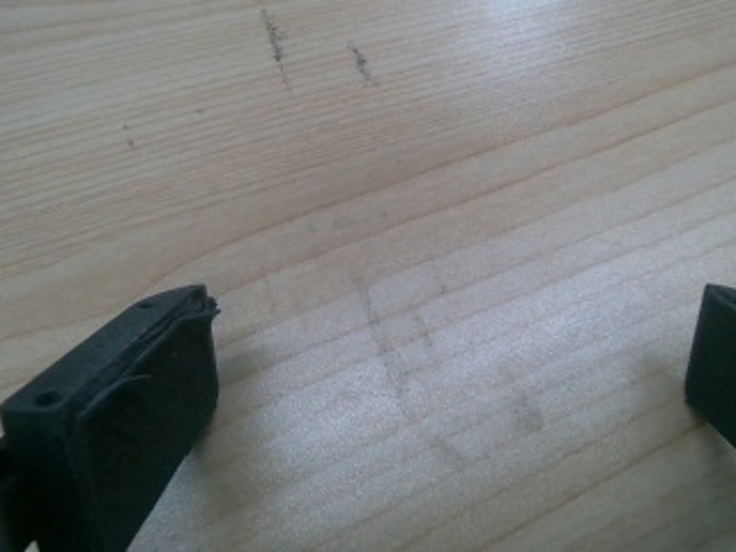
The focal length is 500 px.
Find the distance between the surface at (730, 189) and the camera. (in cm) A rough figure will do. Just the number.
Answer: 11
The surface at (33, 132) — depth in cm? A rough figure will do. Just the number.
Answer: 13
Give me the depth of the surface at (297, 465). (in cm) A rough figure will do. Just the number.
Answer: 9
